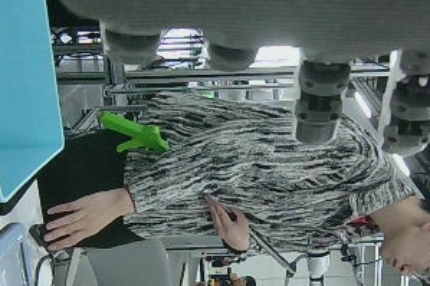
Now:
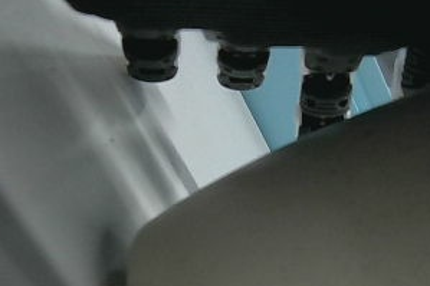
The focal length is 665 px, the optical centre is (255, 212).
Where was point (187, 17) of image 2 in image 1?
on the gripper
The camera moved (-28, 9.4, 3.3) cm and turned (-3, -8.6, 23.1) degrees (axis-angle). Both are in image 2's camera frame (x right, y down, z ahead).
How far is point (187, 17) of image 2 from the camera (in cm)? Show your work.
In image 1: it moves with the camera, so can't triangulate
Depth: about 9.2 cm
